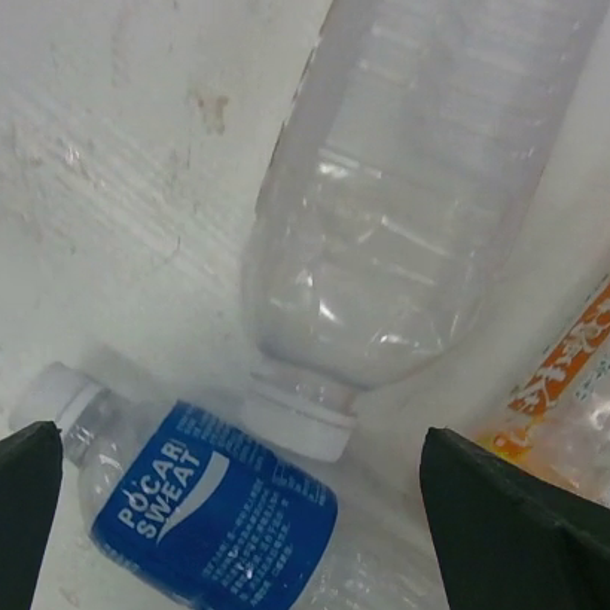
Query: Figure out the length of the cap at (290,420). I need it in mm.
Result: 38 mm
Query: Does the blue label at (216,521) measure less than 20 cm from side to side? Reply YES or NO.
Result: YES
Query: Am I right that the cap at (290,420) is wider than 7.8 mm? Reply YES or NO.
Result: YES
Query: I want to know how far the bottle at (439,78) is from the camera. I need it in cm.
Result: 19.0 cm
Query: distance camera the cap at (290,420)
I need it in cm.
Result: 21.5 cm
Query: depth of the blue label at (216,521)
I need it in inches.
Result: 8.1 in
